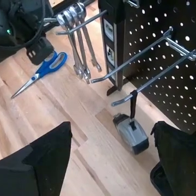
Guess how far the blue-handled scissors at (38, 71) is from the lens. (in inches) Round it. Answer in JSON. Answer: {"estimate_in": 20}
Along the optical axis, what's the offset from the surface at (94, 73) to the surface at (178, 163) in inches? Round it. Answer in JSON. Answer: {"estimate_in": -16}
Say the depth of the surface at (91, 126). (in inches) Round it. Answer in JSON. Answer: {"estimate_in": 16}
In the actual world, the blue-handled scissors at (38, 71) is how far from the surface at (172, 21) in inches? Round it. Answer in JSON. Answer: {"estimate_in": 16}
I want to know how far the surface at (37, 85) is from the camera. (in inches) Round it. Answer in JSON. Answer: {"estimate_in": 19}
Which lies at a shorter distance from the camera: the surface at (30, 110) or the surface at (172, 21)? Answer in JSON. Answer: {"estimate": "surface at (172, 21)"}
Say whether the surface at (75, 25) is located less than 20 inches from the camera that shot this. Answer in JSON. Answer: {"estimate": true}
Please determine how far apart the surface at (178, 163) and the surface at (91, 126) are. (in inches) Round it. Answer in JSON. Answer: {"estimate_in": 13}
